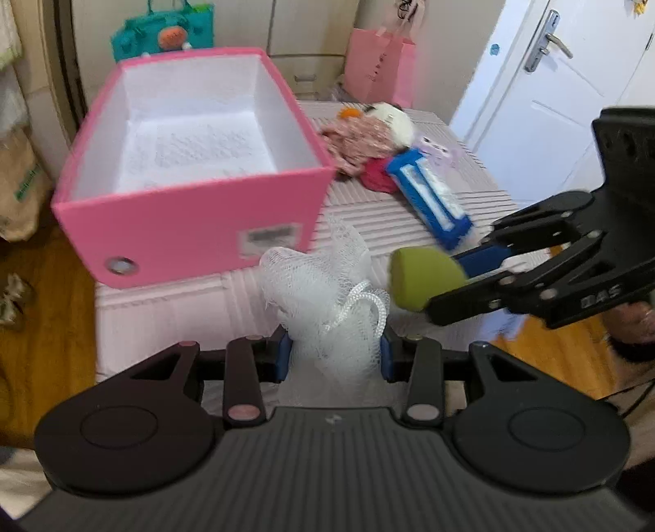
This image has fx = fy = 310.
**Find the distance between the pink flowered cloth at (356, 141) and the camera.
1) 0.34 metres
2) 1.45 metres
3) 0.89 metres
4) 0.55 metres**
1

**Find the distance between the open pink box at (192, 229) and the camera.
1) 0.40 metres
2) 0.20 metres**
2

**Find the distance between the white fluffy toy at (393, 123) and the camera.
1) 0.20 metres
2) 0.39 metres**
2

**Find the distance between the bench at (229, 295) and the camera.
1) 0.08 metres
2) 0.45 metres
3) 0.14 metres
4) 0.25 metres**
4

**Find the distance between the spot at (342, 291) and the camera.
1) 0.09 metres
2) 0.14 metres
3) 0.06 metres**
2

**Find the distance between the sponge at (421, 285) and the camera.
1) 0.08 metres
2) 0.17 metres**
2

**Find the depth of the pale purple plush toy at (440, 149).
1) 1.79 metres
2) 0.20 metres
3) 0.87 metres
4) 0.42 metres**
4

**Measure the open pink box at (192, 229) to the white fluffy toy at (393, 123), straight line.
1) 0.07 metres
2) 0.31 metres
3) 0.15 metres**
2

